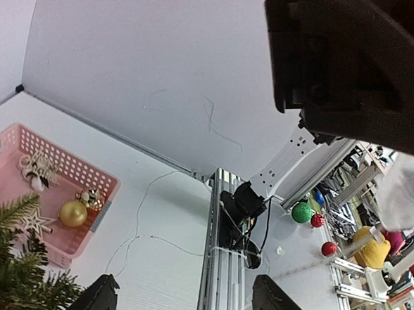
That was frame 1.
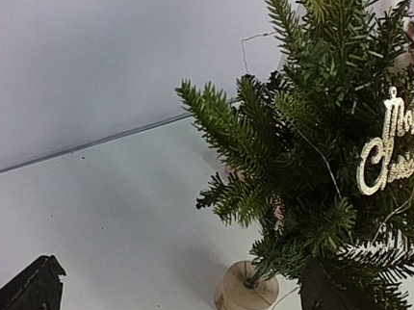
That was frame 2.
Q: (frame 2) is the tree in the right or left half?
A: right
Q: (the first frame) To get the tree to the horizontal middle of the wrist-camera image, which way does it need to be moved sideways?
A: right
